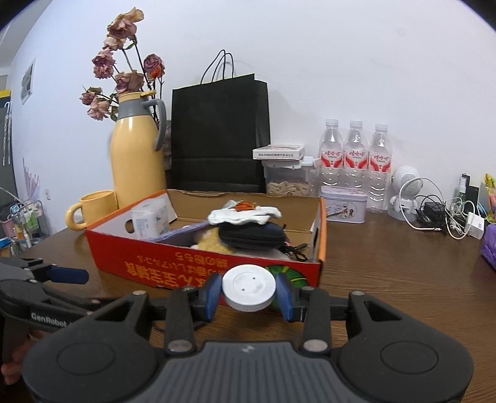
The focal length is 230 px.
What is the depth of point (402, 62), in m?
0.393
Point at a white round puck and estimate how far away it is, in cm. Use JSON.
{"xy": [248, 286], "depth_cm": 12.7}
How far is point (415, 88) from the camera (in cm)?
40.8
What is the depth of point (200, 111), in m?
0.535
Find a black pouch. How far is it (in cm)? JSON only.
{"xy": [252, 235], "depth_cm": 23.3}
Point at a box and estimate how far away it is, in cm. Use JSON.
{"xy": [150, 263], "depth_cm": 25.6}
